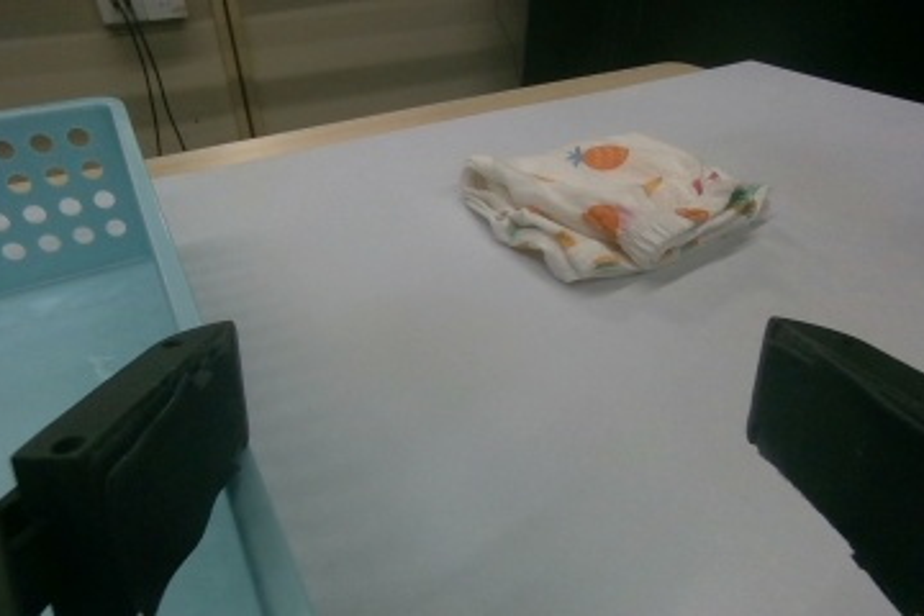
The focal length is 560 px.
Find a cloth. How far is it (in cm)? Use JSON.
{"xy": [612, 201], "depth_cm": 28.9}
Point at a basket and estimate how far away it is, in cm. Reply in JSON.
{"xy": [42, 288], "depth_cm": 27.6}
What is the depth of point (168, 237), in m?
0.155
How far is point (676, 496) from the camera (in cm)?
18.8
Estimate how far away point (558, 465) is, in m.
0.198
